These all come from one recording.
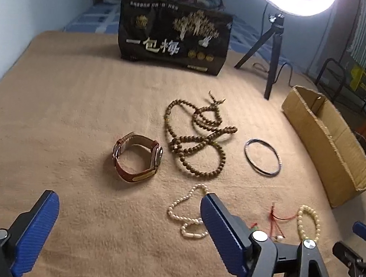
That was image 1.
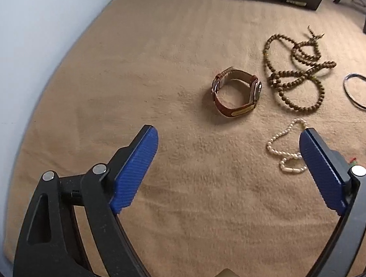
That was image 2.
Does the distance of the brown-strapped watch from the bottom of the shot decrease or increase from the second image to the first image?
decrease
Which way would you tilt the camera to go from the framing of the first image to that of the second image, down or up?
down
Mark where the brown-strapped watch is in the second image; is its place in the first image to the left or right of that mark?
left
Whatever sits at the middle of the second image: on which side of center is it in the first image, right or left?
left
